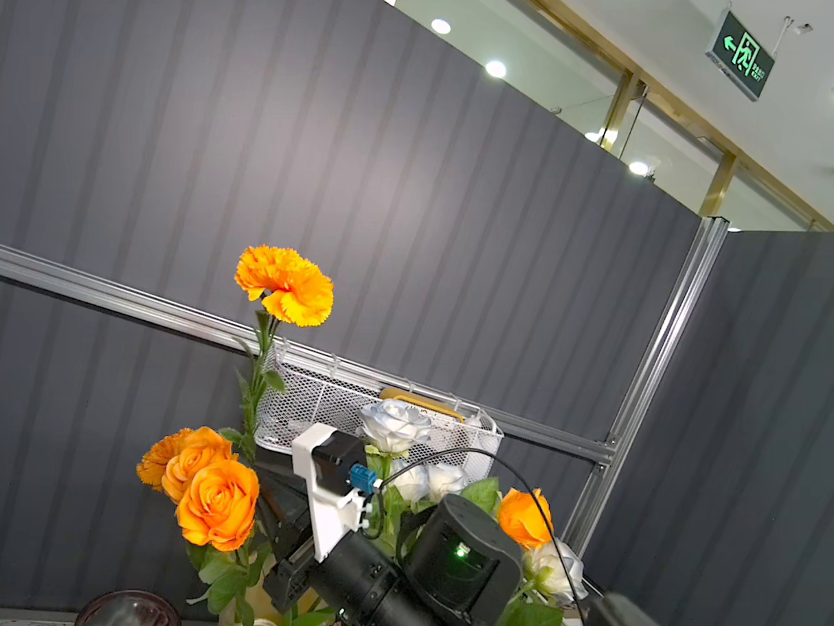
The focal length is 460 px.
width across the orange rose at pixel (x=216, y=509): 0.059 metres.
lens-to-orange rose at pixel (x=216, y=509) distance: 0.370 metres.
